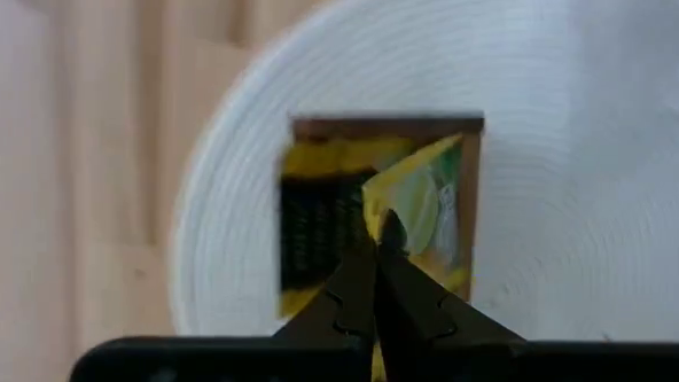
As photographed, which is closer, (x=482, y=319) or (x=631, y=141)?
(x=482, y=319)

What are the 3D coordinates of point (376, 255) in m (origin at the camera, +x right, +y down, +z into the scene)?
(0.010, 0.017, 0.096)

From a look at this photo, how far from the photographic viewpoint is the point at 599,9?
0.185 m

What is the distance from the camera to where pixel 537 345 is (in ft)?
0.114

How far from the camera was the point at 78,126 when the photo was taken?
18.7 centimetres

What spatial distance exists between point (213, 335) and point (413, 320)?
0.178 meters

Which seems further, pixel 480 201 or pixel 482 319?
pixel 480 201

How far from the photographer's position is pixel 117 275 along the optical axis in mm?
203

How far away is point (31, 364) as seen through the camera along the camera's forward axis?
0.211 meters

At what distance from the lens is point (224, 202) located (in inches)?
7.72

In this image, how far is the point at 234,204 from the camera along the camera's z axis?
0.196 meters

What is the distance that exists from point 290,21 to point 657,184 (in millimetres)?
219

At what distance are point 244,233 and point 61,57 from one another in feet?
0.401

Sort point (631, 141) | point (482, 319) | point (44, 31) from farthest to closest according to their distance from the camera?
point (631, 141) → point (44, 31) → point (482, 319)

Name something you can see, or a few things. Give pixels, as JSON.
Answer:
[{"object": "yellow-green tea packet", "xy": [421, 202]}]

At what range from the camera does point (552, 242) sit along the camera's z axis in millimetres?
209

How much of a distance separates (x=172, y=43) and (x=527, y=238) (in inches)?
8.40

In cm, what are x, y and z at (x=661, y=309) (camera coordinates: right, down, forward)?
(19.6, 7.2, 22.0)
